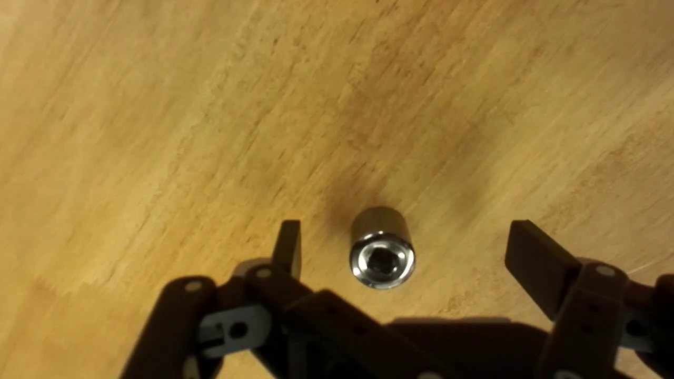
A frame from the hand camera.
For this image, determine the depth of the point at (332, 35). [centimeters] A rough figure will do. 15 cm, roughly.
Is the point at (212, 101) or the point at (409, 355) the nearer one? The closer one is the point at (409, 355).
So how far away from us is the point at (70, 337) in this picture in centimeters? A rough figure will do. 21 cm from the camera.
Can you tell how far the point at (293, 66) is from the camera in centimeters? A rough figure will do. Estimated at 16 cm.
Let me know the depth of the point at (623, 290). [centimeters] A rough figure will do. Its depth is about 11 cm.
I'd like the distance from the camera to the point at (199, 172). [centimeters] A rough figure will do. Close to 18 cm.
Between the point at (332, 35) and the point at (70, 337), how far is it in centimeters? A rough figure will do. It's about 21 cm.
